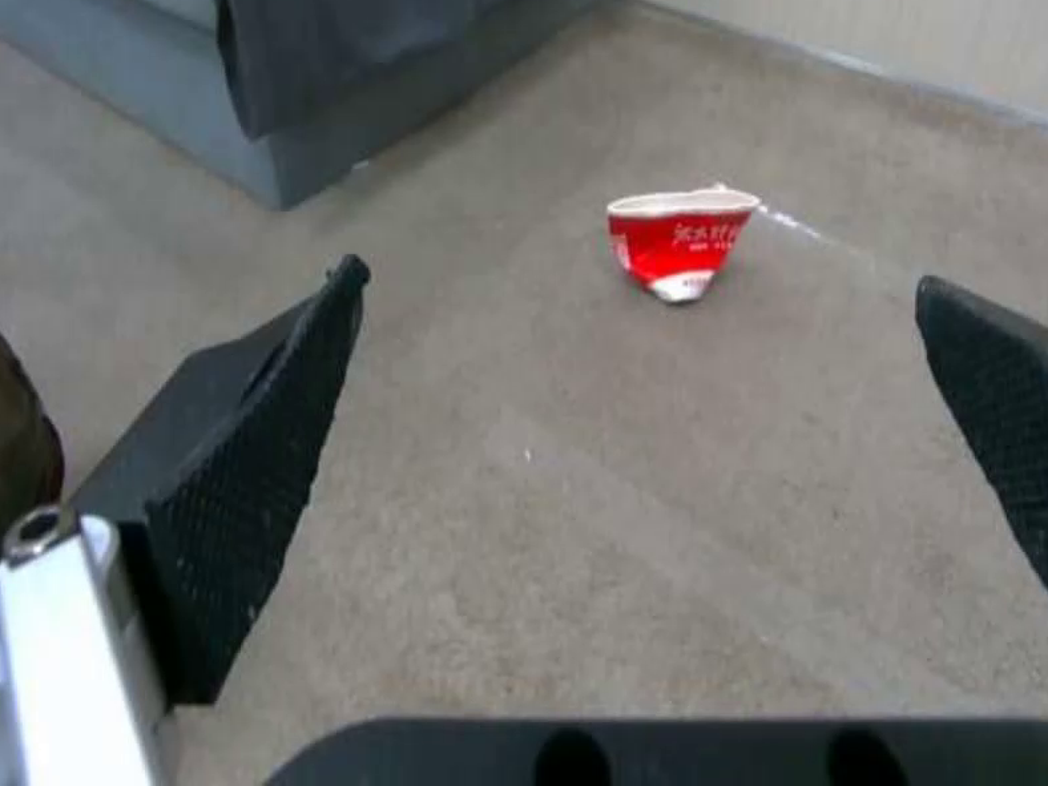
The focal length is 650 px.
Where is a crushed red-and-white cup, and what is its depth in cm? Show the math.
Pixel: (678, 241)
Opposite edges: (615, 255), (739, 238)
Apparent span = sqrt((739 - 615)^2 + (255 - 238)^2) = 125 px
Actual span ≈ 13.3 cm
Depth = focal length * actual span / apparent span = 650 * 13.3 / 125 = 69.2 cm
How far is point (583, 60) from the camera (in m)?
1.077
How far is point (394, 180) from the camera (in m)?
0.834
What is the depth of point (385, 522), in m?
0.514
